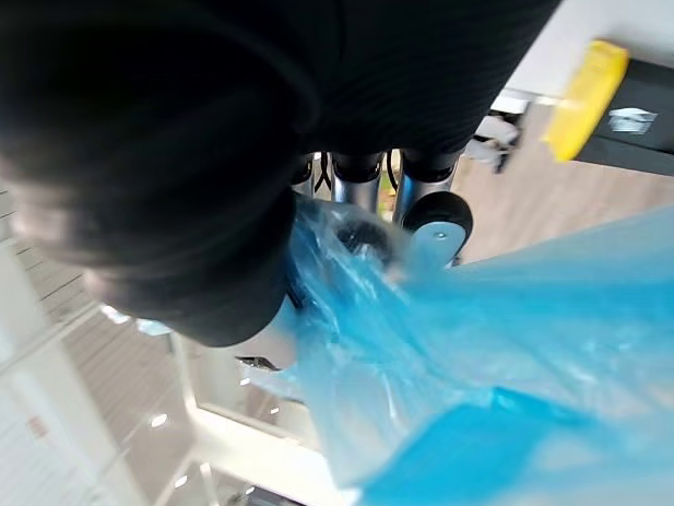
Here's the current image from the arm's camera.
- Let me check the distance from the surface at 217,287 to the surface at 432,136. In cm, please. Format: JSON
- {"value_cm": 6.4}
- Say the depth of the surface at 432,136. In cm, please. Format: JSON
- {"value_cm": 8.6}
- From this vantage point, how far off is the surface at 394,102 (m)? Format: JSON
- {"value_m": 0.072}
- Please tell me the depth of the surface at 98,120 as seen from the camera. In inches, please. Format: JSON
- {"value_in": 1.7}
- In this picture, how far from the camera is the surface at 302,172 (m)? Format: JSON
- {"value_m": 0.117}
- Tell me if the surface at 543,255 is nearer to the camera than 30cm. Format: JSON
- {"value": true}
